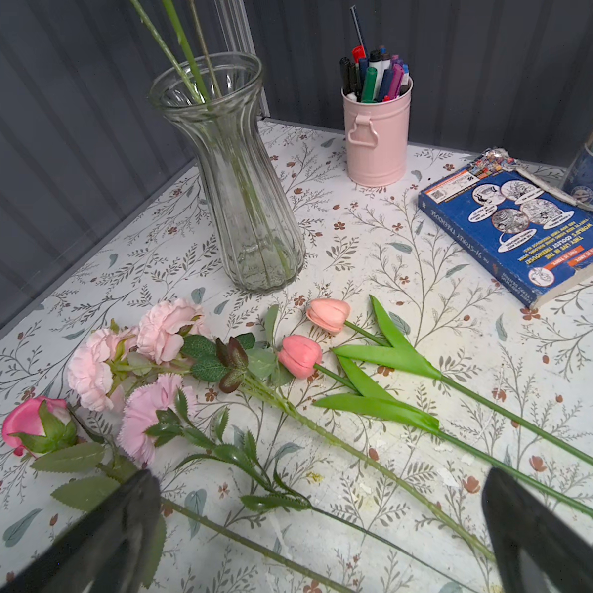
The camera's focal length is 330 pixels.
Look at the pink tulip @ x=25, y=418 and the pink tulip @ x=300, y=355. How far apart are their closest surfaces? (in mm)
208 millimetres
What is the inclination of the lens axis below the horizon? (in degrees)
51°
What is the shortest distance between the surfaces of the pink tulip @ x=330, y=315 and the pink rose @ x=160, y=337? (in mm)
113 millimetres
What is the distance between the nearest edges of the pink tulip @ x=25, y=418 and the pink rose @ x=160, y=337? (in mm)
86 millimetres
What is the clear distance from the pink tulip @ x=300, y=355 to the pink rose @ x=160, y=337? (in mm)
93 millimetres
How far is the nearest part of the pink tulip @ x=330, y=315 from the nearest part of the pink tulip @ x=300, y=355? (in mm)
22 millimetres
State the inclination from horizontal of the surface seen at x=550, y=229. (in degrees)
4°
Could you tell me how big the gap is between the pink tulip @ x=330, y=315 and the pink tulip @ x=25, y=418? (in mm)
246 millimetres
